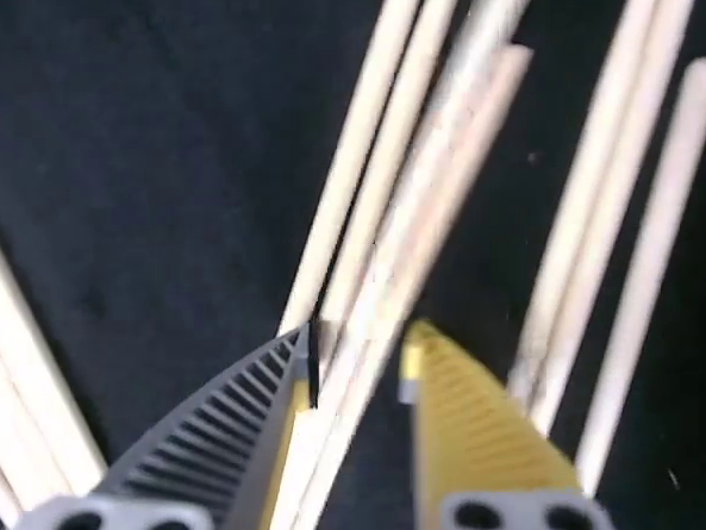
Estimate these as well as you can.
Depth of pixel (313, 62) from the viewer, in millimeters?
132 mm.
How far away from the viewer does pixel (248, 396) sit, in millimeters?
108 mm.
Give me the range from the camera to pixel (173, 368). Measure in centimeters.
17 cm.
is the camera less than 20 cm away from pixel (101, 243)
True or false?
True.
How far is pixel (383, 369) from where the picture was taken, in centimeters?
15 cm.
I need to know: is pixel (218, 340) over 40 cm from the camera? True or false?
False.
